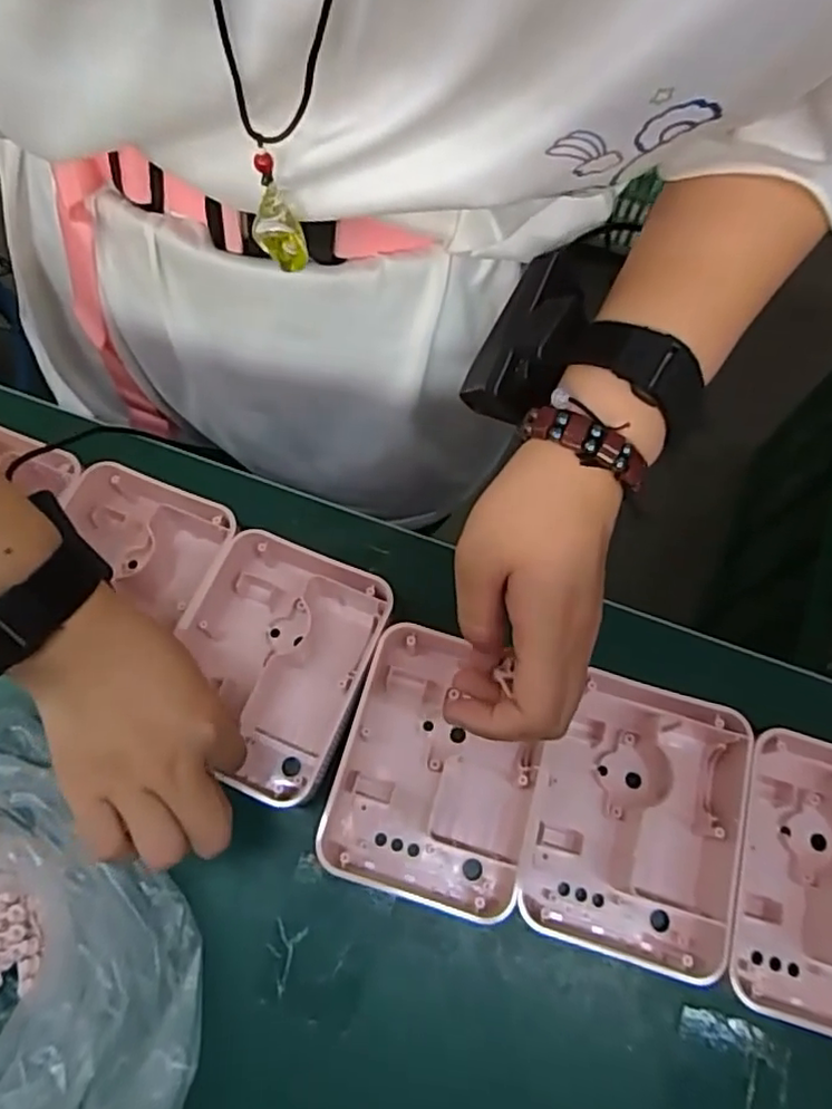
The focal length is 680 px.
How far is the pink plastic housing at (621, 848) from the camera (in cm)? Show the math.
Edges: (666, 692), (614, 958)
Actual span ≈ 13.8 cm
Span in the image = √((666 − 614)² + (958 − 692)²) = 271 px
Depth = focal length × actual span ÷ span in the image = 680 × 13.8 ÷ 271 = 34.6 cm
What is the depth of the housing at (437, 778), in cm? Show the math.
Edges: (460, 639), (377, 890)
Actual span ≈ 14.0 cm
Span in the image = √((460 − 377)² + (890 − 639)²) = 264 px
Depth = focal length × actual span ÷ span in the image = 680 × 14.0 ÷ 264 = 36.1 cm
